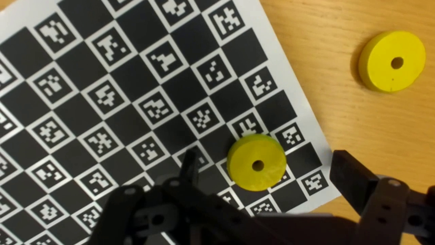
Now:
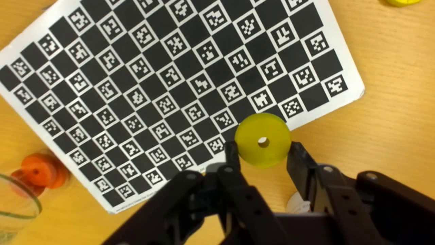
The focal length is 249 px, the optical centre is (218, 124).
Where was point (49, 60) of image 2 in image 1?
out of view
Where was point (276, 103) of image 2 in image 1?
[244, 207]
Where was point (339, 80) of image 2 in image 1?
[318, 176]
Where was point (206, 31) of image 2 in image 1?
[144, 126]
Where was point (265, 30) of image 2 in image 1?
[225, 124]
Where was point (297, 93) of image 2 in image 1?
[269, 193]
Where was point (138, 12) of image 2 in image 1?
[39, 103]
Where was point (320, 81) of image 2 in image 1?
[296, 179]
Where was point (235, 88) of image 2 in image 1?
hidden
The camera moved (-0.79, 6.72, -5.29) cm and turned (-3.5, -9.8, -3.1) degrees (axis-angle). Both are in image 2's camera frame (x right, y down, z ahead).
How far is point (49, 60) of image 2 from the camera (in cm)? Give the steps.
Match in image 1: out of view, so can't triangulate
Estimated depth ≈ 23.0 cm
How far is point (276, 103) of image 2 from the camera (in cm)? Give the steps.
Match in image 1: (244, 207)
Lens distortion: small
Without the rotation = (244, 207) rotated by (3.5, 9.8, 3.1) degrees = (283, 195)
Shift in y = 195 − 103 = 92 px
Pixels from centre = 195 − 124 = 71 px
Depth = (focal length × move down − pixels from centre × move ahead) / shift = (249 × 6.72 − 71 × (-5.29)) / 92 = (1673.28 − (-375.59)) / 92 = 2048.87 / 92 = 22.3 cm
